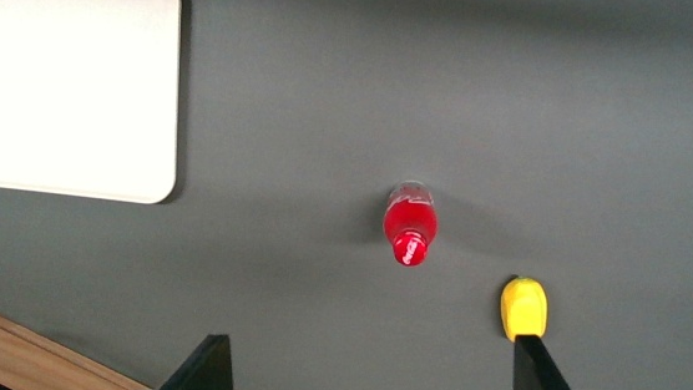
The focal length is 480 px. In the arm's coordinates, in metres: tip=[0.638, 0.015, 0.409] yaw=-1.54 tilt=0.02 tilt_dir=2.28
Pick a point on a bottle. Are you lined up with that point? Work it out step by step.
Bottle: pixel (409, 222)
Going straight down, the gripper lands at: (397, 174)
Gap right in the picture ≈ 0.013 m
Gap up in the picture ≈ -0.022 m
Picture right, in the arm's axes = (cos(yaw), sin(yaw)) = (cos(-1.54), sin(-1.54)) = (0.031, -1.000)
Picture up, in the arm's axes = (-sin(yaw), cos(yaw)) = (1.000, 0.031)
Move = gap right × picture right + gap up × picture up = 0.013 × (0.031, -1.000) + (-0.022) × (1.000, 0.031) = (-0.022, -0.014) m
Target = tip + move = (0.638, 0.015) + (-0.022, -0.014) = (0.616, 0.001) m
Length of the move = √((-0.022)² + (-0.014)²) = 0.026 m
Lined up (within 0.02 m)? 0.026 ≥ 0.02, so no
